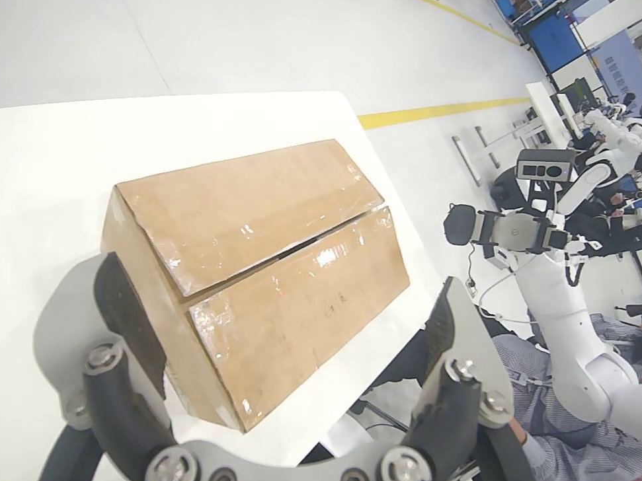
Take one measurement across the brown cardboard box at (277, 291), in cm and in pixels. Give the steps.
True size ≈ 23.2 cm
Edge pixels: (212, 163), (317, 368)
Size in the image = √((317 - 212)² + (368 - 163)²) = 230 px
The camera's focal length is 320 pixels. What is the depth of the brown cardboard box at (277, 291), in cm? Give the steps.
Depth = focal length × true size / size in the image = 320 × 23.2 / 230 = 32.3 cm
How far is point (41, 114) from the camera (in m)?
0.387
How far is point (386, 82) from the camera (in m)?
2.418
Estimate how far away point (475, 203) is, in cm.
272.9
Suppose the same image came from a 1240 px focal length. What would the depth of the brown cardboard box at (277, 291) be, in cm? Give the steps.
Depth = focal length × true size / size in the image = 1240 × 23.2 / 230 = 125.1 cm
